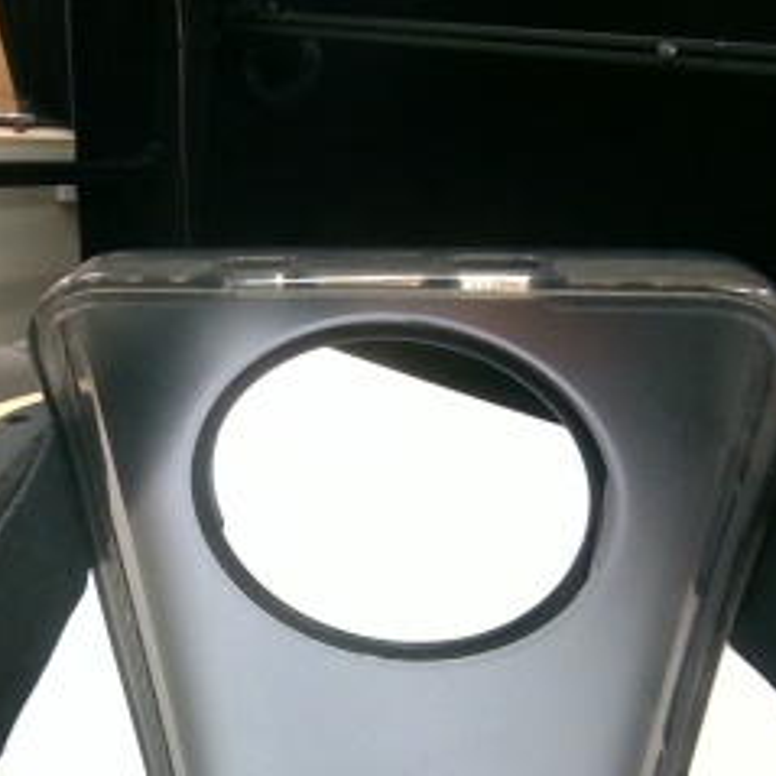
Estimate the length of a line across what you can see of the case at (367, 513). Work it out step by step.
Physical size ~ 7.1 cm
Edges: (89, 513), (758, 513)
Size in the image = 758 - 89 = 669 px
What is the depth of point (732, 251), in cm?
109.5
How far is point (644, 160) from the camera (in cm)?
114.0
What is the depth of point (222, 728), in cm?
9.2
